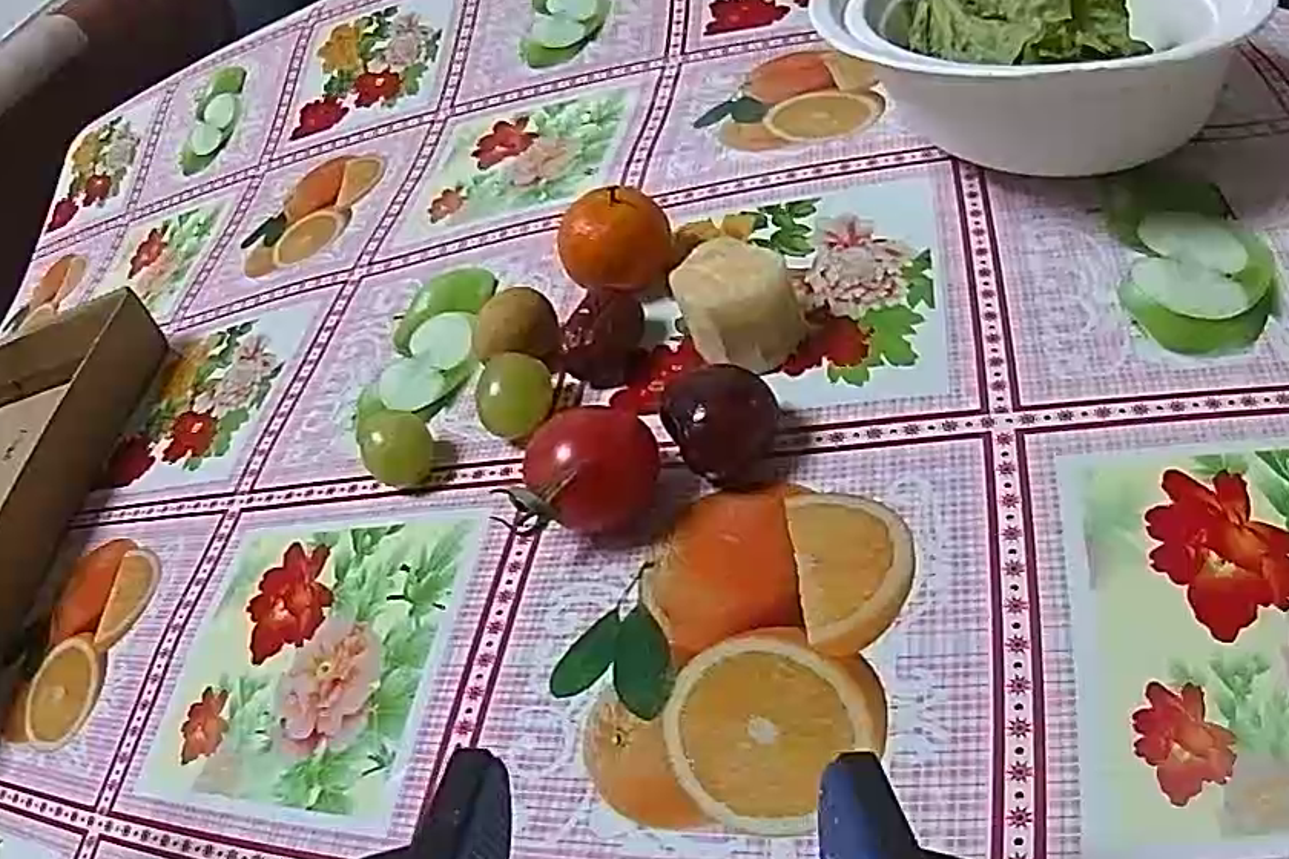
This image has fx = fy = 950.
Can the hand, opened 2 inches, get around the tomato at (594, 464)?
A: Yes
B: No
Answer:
A
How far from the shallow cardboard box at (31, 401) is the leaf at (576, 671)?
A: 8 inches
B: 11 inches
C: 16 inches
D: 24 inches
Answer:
C
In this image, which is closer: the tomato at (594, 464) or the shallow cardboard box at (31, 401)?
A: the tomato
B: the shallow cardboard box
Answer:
A
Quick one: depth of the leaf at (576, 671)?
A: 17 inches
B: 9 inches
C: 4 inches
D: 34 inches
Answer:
B
